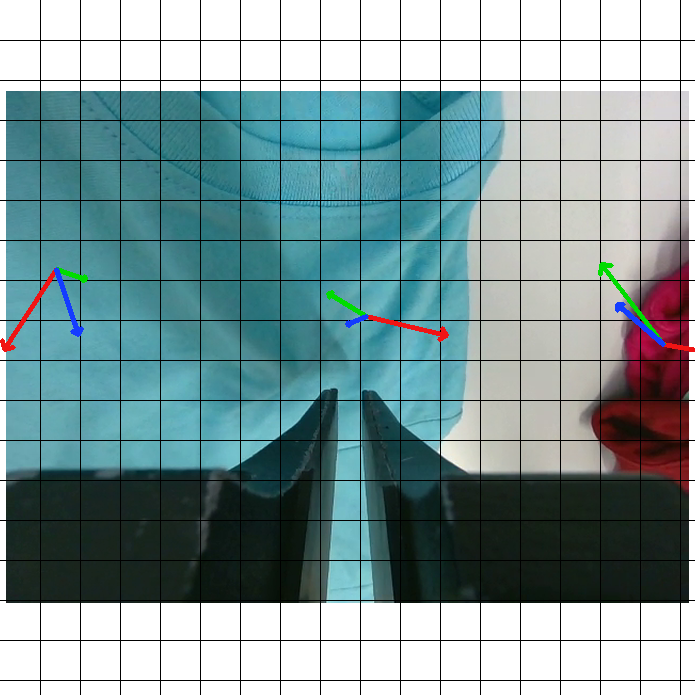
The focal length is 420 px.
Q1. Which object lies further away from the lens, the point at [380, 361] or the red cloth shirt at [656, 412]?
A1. The red cloth shirt at [656, 412].

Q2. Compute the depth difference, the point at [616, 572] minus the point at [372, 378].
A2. -135 millimetres.

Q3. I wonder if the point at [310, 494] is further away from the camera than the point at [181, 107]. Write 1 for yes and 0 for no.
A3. 0

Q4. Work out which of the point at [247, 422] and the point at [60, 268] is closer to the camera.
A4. The point at [60, 268].

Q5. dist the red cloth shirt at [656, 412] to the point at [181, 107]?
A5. 241 millimetres.

